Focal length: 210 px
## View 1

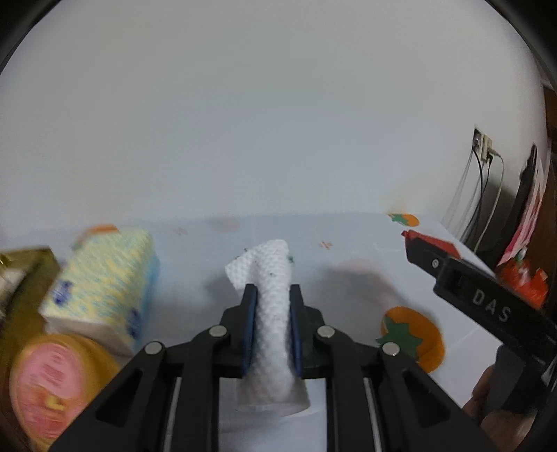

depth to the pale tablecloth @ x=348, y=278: 23.7 centimetres
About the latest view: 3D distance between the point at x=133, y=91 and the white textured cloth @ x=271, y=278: 31.4 centimetres
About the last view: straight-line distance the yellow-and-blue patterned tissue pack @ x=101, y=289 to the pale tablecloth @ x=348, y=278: 24.8 centimetres
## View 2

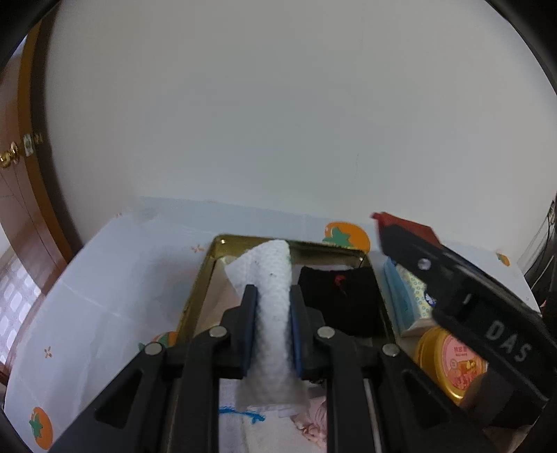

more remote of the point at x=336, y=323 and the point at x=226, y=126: the point at x=226, y=126
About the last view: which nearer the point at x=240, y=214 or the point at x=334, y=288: the point at x=334, y=288
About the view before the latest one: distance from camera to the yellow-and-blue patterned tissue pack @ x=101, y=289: 11.9 centimetres
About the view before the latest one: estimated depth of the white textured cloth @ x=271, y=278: 11.2 centimetres
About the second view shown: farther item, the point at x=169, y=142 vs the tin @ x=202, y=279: the point at x=169, y=142
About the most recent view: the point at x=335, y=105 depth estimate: 27.3 centimetres
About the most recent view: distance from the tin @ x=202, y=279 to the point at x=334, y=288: 14.5 centimetres
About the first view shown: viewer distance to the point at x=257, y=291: 10.8 centimetres
